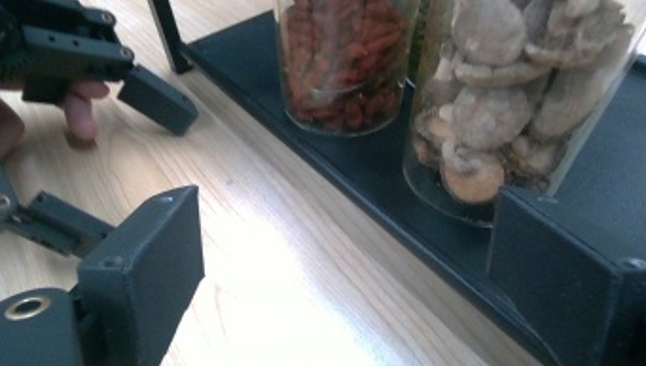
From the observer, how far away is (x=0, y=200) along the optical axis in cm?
14.4

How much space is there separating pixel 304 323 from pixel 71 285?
0.100 meters

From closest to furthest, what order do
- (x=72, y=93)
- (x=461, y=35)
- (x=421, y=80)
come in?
(x=461, y=35) < (x=421, y=80) < (x=72, y=93)

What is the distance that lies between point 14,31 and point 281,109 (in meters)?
0.123

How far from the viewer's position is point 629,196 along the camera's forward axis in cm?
18.2

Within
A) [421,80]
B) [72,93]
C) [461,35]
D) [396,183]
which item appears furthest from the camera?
[72,93]

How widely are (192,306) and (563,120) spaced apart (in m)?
0.149

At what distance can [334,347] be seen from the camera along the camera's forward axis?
151mm

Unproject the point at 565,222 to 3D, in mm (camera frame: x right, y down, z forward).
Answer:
(44, 7, 76)

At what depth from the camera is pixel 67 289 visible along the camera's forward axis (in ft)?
0.554

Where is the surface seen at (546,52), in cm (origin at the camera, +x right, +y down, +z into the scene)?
(6.3, -3.7, 11.7)

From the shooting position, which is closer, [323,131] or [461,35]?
[461,35]

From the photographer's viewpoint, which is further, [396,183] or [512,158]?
[396,183]

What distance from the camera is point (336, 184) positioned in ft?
0.604

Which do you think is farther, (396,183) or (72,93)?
(72,93)

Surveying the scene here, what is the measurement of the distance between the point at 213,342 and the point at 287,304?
0.102 feet

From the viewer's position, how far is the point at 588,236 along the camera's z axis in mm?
72

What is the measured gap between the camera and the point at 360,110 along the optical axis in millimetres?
199

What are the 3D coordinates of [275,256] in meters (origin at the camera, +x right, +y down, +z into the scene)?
(-0.021, 0.032, 0.178)

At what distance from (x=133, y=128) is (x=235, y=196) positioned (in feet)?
0.287

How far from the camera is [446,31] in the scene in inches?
5.28

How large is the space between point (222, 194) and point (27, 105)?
159 mm

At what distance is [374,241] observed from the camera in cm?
18.2
